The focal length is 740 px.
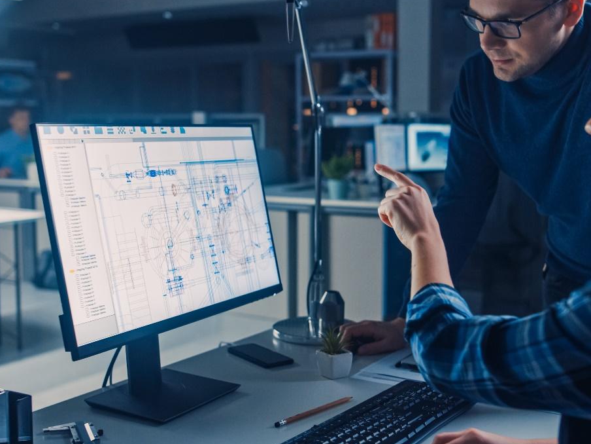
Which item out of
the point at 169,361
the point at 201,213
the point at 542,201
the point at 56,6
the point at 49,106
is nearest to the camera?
the point at 201,213

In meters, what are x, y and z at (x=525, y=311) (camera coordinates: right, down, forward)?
(1.04, 0.40, 3.34)

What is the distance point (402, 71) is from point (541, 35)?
500cm

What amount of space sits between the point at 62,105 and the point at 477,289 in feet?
27.9

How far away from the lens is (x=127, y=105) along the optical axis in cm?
1061

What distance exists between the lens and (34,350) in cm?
400

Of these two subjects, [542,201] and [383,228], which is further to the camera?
[383,228]

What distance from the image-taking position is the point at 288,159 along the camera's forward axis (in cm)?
929

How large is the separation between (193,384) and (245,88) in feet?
27.4

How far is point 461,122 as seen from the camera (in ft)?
5.24

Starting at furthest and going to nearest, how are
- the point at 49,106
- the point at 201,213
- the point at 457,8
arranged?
the point at 49,106 → the point at 457,8 → the point at 201,213

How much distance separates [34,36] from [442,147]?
302 inches

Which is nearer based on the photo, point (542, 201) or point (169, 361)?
point (542, 201)

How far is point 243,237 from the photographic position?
137cm

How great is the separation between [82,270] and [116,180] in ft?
0.50

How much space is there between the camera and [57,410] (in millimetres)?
1179

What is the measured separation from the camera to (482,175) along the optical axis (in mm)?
1593

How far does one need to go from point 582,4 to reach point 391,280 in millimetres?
2545

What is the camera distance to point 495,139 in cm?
154

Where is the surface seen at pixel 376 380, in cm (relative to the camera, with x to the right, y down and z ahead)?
(15, 28, 132)

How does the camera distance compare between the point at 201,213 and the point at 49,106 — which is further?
the point at 49,106

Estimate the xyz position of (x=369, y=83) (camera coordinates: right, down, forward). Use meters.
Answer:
(0.77, -1.45, 7.69)

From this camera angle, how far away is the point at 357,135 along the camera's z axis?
4.48 m
